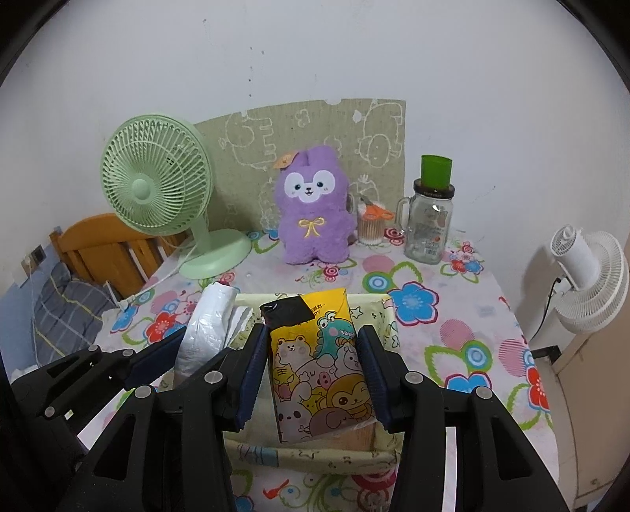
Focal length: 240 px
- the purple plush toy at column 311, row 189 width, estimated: 119 millimeters
